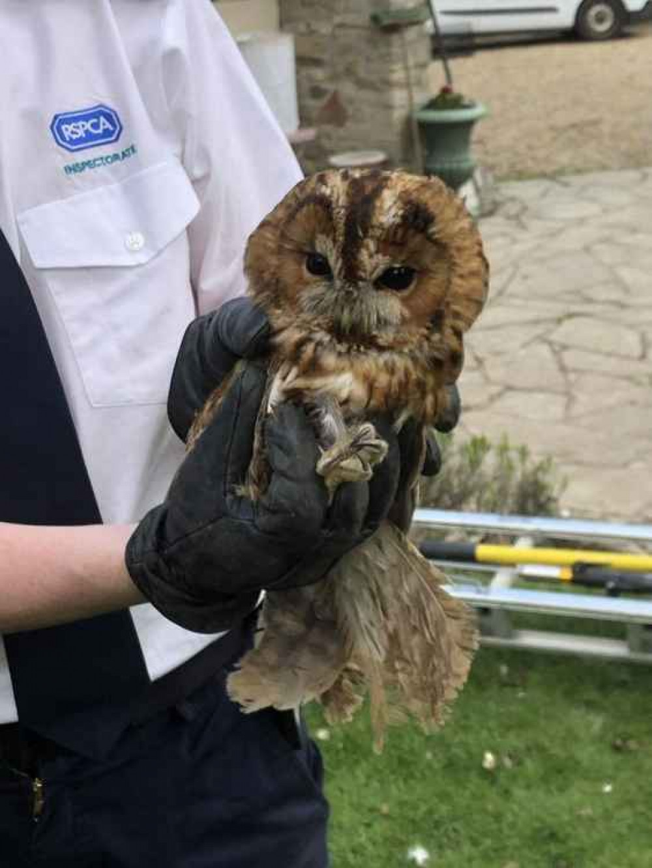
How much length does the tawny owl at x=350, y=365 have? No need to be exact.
0.35 metres
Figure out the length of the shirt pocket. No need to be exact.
0.15 metres
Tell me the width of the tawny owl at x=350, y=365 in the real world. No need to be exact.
0.14 metres
